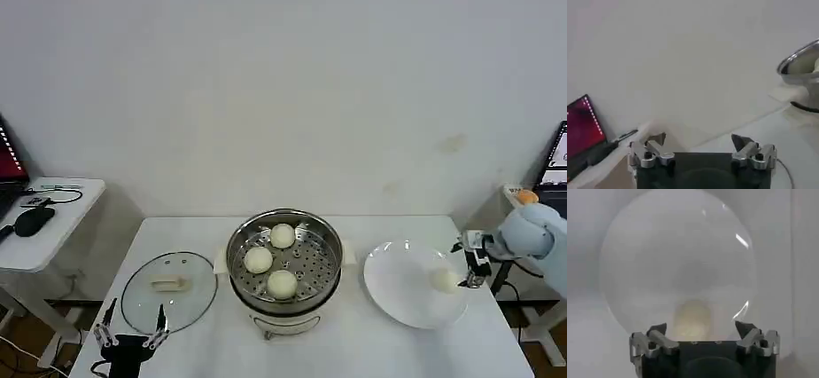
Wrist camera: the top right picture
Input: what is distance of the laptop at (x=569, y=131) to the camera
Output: 32.2 inches
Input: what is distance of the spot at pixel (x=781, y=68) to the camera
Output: 15.6 inches
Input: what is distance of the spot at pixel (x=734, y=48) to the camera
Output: 25.3 inches
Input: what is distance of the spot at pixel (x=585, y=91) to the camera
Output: 31.3 inches
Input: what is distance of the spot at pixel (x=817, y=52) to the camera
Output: 16.7 inches
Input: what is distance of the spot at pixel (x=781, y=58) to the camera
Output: 24.7 inches
